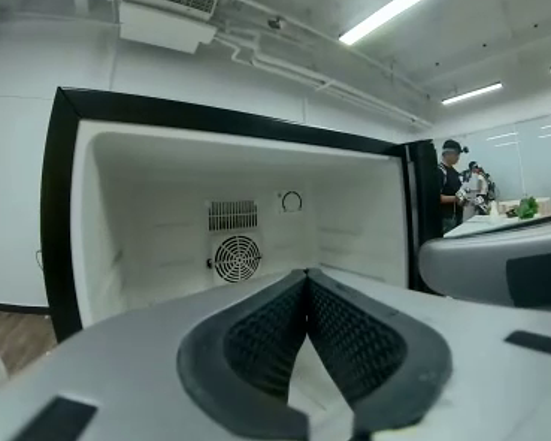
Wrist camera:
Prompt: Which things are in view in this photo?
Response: The view includes black gripper fingers, an open white compartment with a black frame and a round vent, ceiling lights, pipes, people, and a table with a green item on it.

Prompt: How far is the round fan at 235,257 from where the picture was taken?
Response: 0.390 meters

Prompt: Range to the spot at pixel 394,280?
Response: 0.327 meters

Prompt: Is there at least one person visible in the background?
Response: Yes, on the right.

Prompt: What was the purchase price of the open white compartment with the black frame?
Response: The photo cannot show its price.

